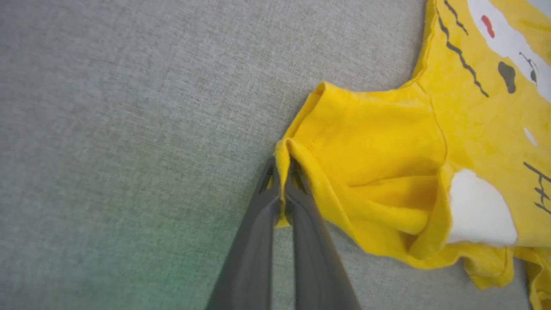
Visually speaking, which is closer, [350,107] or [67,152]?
[67,152]

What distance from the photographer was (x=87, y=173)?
0.078 metres

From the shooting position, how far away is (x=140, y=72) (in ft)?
0.283

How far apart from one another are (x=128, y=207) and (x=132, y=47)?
6.6 centimetres

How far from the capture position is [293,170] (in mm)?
90

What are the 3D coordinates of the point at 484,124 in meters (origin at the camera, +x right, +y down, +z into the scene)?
(0.163, -0.018, 0.156)

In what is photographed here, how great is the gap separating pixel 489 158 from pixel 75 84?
0.252 m

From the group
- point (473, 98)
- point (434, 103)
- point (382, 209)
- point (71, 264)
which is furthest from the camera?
point (473, 98)

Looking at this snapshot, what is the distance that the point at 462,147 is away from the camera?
0.137 metres

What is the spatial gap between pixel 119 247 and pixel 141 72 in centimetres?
7.2

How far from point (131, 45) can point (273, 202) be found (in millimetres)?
87

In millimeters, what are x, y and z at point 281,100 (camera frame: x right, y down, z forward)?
(3, -23, 104)

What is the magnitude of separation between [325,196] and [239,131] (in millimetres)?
48

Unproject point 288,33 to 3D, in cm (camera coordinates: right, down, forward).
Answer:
(0.7, -6.0, 10.9)

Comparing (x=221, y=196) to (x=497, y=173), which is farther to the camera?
(x=497, y=173)

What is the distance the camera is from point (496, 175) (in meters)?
0.150

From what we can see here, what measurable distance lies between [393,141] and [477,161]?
0.081 meters

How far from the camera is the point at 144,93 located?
0.086 meters

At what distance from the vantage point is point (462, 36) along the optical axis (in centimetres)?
15.8

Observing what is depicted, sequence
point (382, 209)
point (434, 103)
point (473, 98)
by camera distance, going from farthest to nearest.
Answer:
point (473, 98) → point (434, 103) → point (382, 209)

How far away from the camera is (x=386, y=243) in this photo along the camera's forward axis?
0.112 m

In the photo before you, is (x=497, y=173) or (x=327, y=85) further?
(x=497, y=173)

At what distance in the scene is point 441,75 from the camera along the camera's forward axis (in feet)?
0.465
